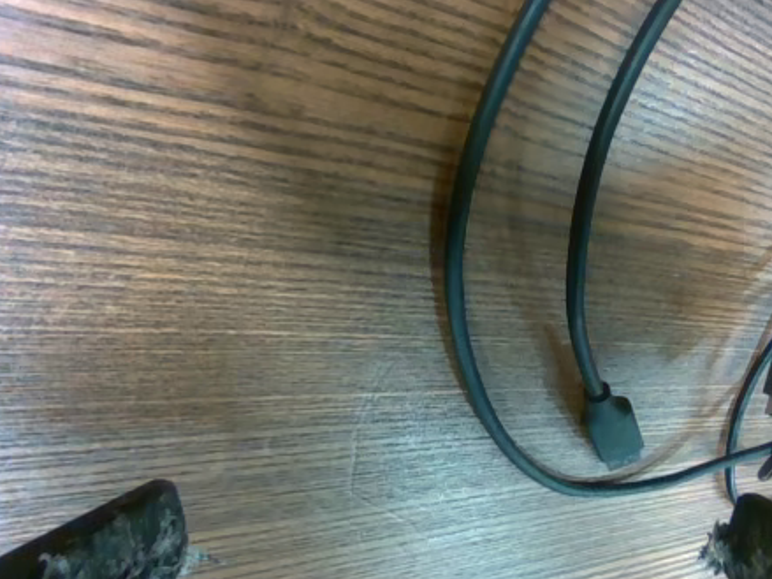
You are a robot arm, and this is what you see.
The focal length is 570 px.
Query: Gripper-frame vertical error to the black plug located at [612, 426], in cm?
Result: 2.5 centimeters down
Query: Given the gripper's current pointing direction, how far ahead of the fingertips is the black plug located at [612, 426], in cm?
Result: ~5.8 centimeters
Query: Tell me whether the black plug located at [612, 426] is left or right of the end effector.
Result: right
